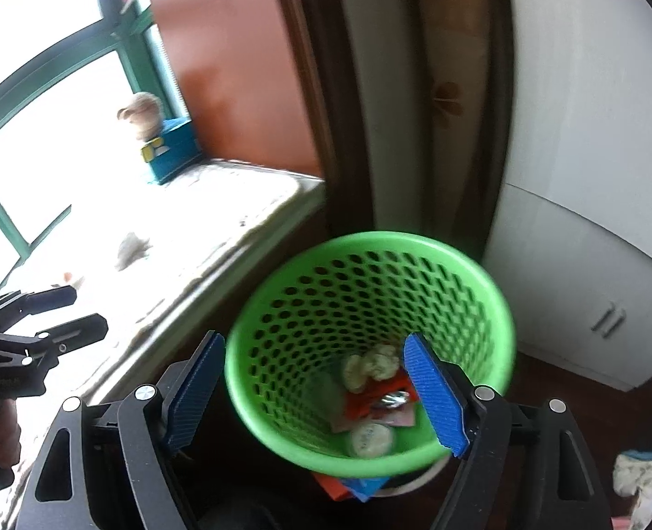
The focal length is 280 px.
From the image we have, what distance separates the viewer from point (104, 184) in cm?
60.1

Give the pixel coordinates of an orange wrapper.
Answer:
(365,407)

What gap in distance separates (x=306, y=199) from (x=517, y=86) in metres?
0.352

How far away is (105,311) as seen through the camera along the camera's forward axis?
25.5 centimetres

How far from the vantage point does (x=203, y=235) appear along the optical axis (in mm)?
305

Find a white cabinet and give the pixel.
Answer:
(587,240)

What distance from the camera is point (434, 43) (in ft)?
1.178

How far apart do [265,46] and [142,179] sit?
1.400 feet

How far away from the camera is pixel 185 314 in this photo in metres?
0.248

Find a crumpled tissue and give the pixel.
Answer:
(372, 364)

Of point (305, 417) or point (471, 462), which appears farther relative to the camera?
point (305, 417)

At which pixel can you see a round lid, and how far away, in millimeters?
(370, 439), 345 millimeters

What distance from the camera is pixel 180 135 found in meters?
0.444

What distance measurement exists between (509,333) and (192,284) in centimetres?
29.8

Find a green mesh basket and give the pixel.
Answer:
(358,295)

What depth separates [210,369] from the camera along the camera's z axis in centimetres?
9.5

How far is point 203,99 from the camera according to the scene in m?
0.367

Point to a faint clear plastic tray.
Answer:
(322, 391)

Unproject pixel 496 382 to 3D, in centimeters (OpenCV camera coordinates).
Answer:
(12.9, 8.9, 17.2)

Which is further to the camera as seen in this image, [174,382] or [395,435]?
[395,435]

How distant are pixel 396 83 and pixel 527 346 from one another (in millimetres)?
704

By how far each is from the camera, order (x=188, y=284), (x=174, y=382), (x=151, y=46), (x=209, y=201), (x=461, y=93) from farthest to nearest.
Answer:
(x=151, y=46) → (x=461, y=93) → (x=209, y=201) → (x=188, y=284) → (x=174, y=382)

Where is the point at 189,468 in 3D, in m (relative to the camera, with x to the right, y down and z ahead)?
(-0.198, 0.303, 0.301)
